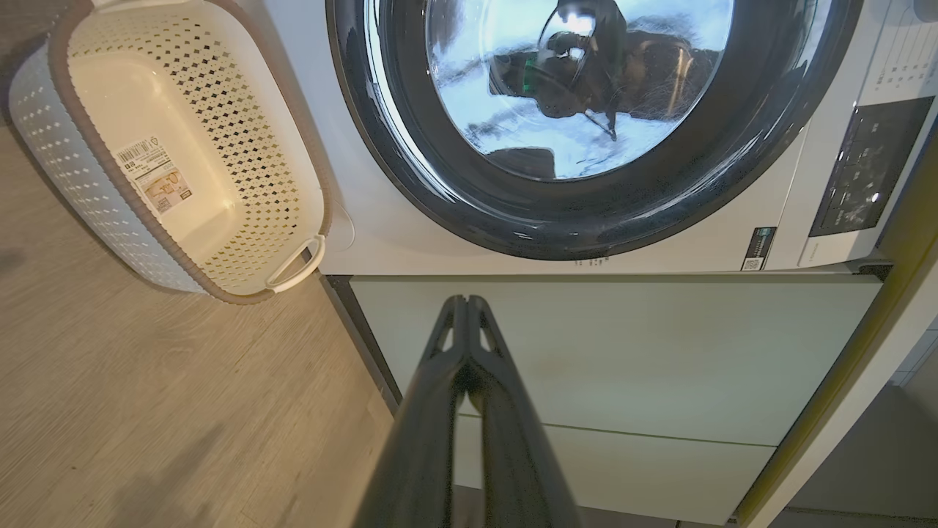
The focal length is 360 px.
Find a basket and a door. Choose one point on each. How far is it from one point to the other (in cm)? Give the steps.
Basket: pixel (242, 169), depth ≈ 50.4 cm
Door: pixel (514, 219), depth ≈ 45.8 cm
Difference in the image plane ≈ 38.9 cm
Depth difference = 50.4 - 45.8 = 4.6 cm
Total distance = √(difference in the image plane² + depth difference²) = √(38.9² + 4.6²) = 39.2 cm
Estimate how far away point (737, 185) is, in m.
0.367
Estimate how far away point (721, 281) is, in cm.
47.4
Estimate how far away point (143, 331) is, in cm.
40.6
